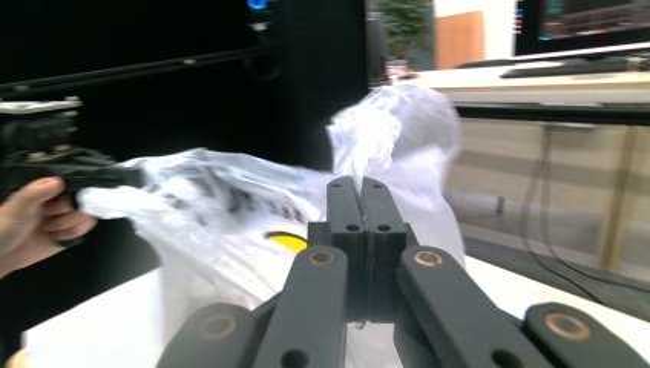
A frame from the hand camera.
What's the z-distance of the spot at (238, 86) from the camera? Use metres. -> Roughly 1.35 m
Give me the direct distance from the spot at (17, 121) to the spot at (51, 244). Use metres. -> Roughly 0.14 m
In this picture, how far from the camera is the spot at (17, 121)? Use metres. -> Roughly 0.35 m
